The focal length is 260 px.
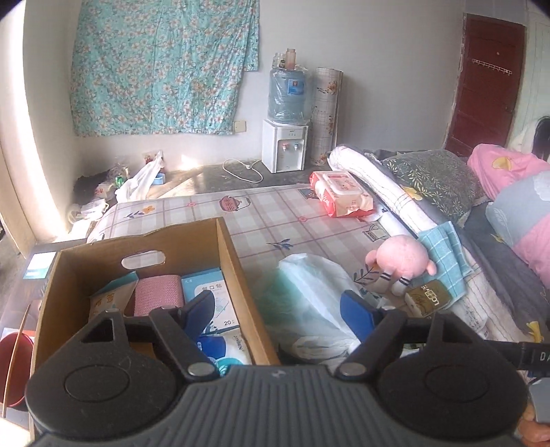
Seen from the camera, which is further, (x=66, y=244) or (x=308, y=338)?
(x=66, y=244)

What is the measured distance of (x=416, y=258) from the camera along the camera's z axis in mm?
391

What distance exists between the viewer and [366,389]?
0.052m

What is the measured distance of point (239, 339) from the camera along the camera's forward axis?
29.9 centimetres

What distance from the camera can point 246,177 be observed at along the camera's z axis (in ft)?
5.622

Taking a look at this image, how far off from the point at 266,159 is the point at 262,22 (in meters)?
1.025

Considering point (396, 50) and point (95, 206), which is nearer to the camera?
point (95, 206)

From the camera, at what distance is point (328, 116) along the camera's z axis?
5.507ft

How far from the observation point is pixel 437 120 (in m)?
2.123

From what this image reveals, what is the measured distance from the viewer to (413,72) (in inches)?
68.05

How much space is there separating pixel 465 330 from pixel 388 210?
0.543 meters

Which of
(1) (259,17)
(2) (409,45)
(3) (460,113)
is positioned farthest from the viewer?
(3) (460,113)

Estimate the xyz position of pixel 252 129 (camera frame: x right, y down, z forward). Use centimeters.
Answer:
(-18.5, -77.2, 175.9)

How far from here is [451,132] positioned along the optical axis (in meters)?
2.193

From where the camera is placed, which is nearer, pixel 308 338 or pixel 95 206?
pixel 308 338

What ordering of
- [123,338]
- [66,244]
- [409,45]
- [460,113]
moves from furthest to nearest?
[460,113] → [409,45] → [66,244] → [123,338]

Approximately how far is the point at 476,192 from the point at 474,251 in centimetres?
40.3

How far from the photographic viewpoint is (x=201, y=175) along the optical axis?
1.712 m

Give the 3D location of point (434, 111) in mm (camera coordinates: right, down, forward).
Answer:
(1606, -1271, 2048)

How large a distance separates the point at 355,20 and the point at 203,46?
45.03 inches

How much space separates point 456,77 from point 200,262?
119.50 inches

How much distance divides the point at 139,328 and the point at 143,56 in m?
1.785

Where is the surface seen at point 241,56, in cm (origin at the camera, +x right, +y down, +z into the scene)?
(-24.1, -119.1, 139.1)
